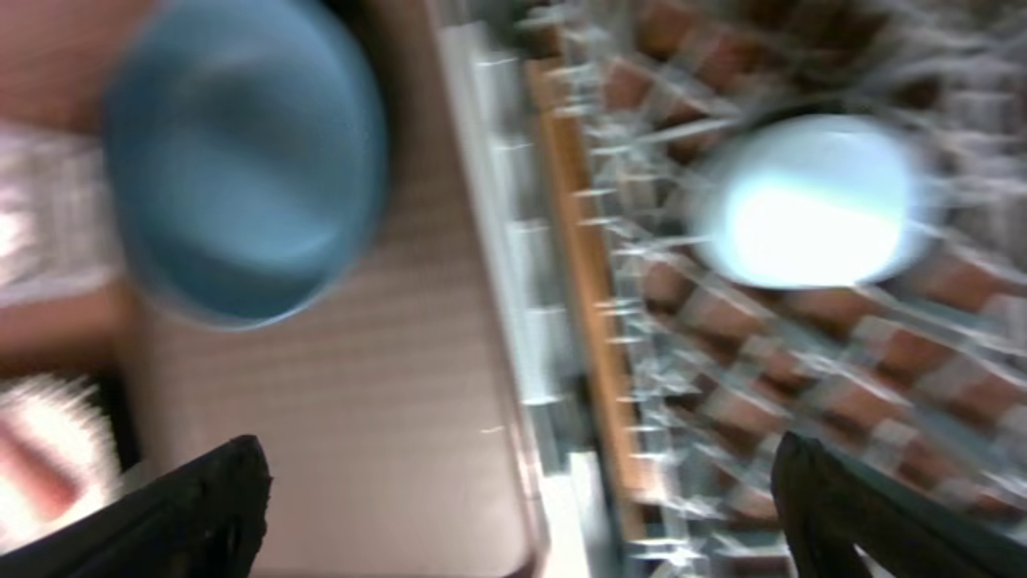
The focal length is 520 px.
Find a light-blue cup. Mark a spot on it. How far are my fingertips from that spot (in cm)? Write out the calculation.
Where the fingertips would meet: pixel (507, 477), depth ≈ 9.5 cm
Light-blue cup: pixel (247, 138), depth ≈ 35.4 cm
Forward = object depth - fingertip depth = 35.4 - 9.5 = 25.9 cm
Right of the fingertips ≈ -17.8 cm
Down from the fingertips ≈ -13.6 cm
Total distance = √(forward² + right² + down²) = √(25.9² + (-17.8)² + (-13.6)²) = 34.2 cm
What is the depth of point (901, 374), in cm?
25.4
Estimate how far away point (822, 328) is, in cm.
26.7
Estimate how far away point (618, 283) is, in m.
0.28
